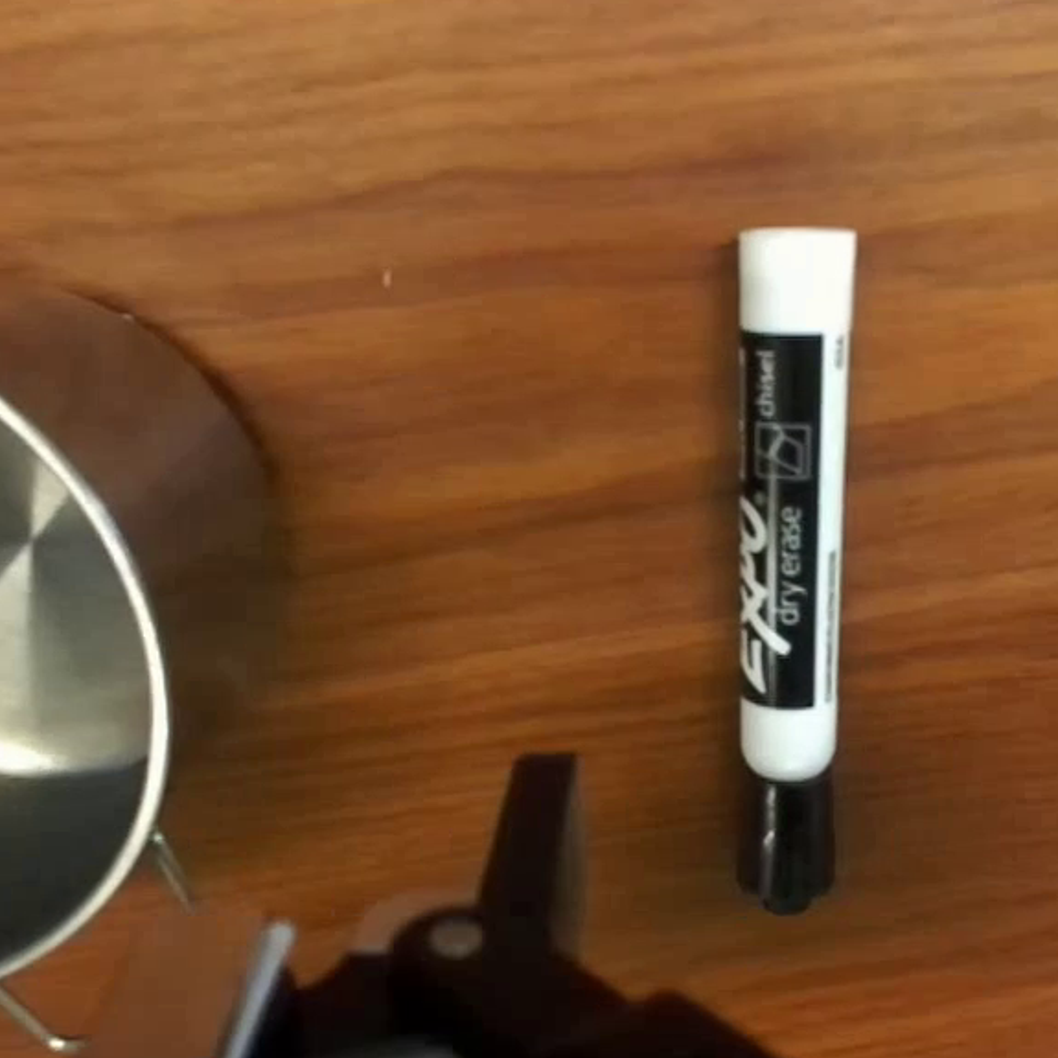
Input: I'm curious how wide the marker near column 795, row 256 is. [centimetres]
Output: approx. 1.7 cm
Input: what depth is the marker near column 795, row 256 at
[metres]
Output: approx. 0.209 m
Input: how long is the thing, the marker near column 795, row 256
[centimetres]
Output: approx. 12.3 cm
